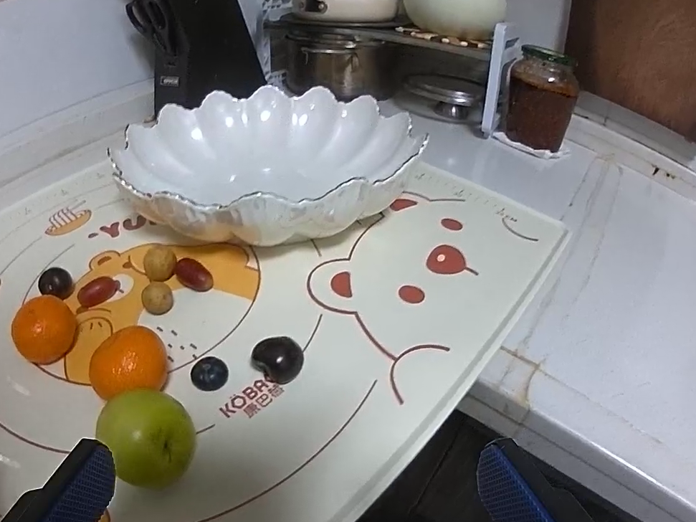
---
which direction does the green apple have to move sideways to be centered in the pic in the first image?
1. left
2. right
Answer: 2
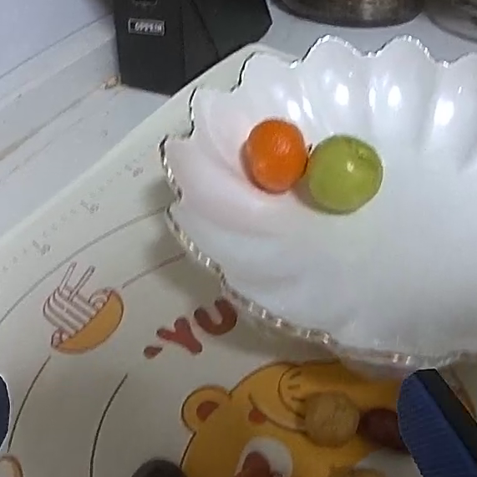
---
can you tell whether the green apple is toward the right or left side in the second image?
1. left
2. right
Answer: 2
